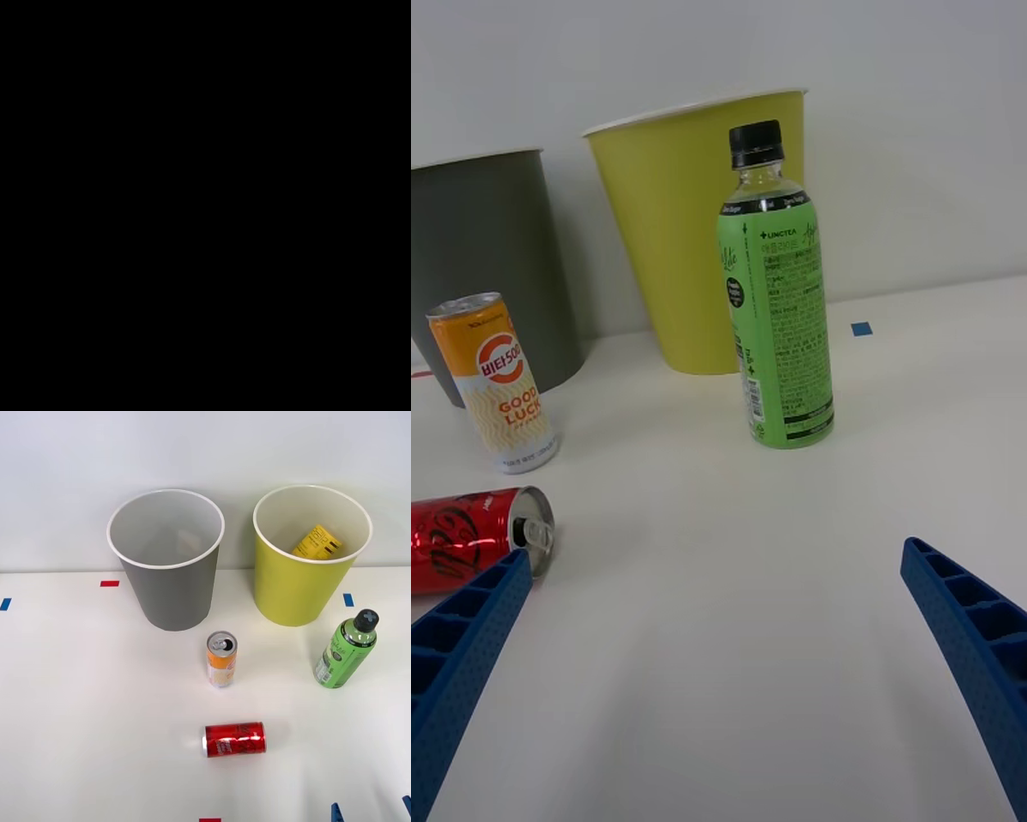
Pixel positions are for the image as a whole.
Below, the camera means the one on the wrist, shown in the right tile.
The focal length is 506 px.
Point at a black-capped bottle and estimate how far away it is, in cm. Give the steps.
Pixel: (777, 308)
Edges: (752, 124), (798, 448)
Size in pixels = sqrt((798 - 752)**2 + (448 - 124)**2) = 327 px
Real size ~ 20.5 cm
Depth = focal length * real size / size in pixels = 506 * 20.5 / 327 = 31.7 cm
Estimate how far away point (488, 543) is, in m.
0.265
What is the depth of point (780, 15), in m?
0.493
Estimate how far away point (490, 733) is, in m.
0.213
